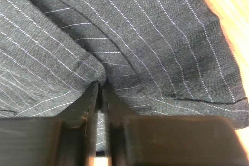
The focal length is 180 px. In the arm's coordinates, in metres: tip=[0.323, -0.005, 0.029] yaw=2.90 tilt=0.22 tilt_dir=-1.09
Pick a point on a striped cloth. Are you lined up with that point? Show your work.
Striped cloth: pixel (50, 29)
Going straight down, the gripper lands at: (100, 84)
Error right in the picture ≈ -0.035 m
Error up in the picture ≈ 0.049 m
Picture right, in the arm's axes = (cos(yaw), sin(yaw)) = (cos(2.90), sin(2.90)) = (-0.971, 0.239)
Picture up, in the arm's axes = (-sin(yaw), cos(yaw)) = (-0.239, -0.971)
Move = error right × picture right + error up × picture up = -0.035 × (-0.971, 0.239) + 0.049 × (-0.239, -0.971) = (0.022, -0.056) m
Target = tip + move = (0.323, -0.005) + (0.022, -0.056) = (0.345, -0.061) m
Length of the move = √(0.022² + (-0.056)²) = 0.060 m
Lined up (within 0.02 m)? 0.060 ≥ 0.02, so no
